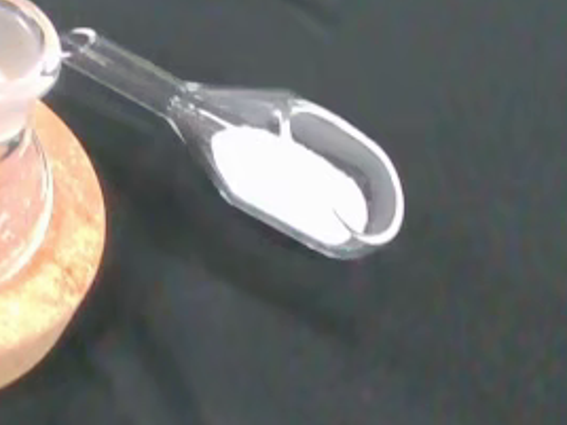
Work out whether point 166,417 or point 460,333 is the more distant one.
point 460,333
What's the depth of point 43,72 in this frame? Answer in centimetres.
25.5cm
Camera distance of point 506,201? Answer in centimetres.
41.3cm
